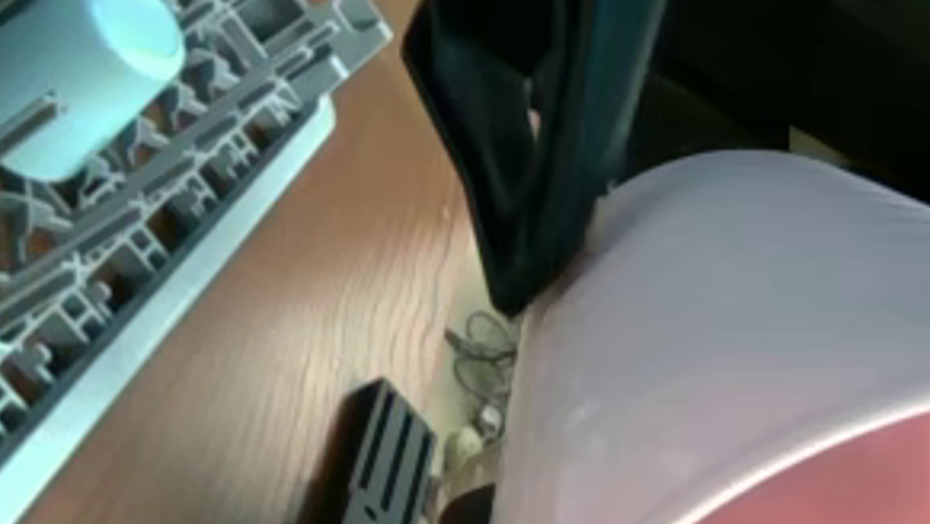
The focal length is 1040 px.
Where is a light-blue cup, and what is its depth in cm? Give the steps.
Pixel: (68, 71)
Edges: (26, 9), (117, 137)
Span in the image = sqrt((117 - 26)**2 + (137 - 9)**2) = 157 px
Real span ~ 6.6 cm
Distance from the camera = focal length * real span / span in the image = 1040 * 6.6 / 157 = 43.7 cm
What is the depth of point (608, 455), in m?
0.08
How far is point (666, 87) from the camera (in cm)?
18.6
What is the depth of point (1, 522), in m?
0.38
